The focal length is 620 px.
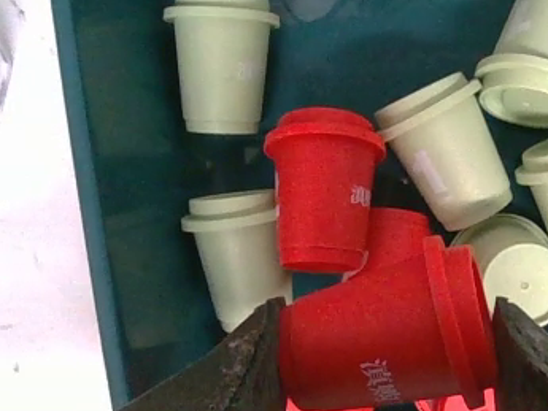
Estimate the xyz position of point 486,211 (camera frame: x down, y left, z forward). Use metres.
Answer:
(0.002, -0.064, 0.181)

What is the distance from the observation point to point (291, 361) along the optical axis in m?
0.13

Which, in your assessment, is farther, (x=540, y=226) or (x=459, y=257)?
(x=540, y=226)

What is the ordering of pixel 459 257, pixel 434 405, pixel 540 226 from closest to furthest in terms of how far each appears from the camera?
pixel 459 257
pixel 434 405
pixel 540 226

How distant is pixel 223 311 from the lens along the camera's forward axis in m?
0.20

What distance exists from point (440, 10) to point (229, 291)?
11.8cm

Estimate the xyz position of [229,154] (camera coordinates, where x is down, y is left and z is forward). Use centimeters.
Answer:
(-1.8, 1.5, 22.5)

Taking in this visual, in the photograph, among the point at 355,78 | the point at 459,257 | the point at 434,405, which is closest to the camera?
the point at 459,257

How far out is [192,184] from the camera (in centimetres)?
22.1

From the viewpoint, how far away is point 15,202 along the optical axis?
0.25 meters

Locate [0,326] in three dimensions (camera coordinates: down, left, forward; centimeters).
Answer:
(4.6, 10.3, 25.1)

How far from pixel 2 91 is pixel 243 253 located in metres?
0.12

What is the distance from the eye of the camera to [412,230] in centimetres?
18.7

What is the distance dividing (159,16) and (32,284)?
0.367ft

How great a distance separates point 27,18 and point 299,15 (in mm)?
106

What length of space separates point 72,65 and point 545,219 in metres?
0.14

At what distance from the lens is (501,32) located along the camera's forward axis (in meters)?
0.20

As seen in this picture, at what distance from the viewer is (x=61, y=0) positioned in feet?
0.57

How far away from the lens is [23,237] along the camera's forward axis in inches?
9.81

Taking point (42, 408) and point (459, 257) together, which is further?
point (42, 408)

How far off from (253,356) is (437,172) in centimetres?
9.6

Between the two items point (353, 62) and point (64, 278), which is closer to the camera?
point (353, 62)

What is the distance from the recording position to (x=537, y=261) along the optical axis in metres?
0.16
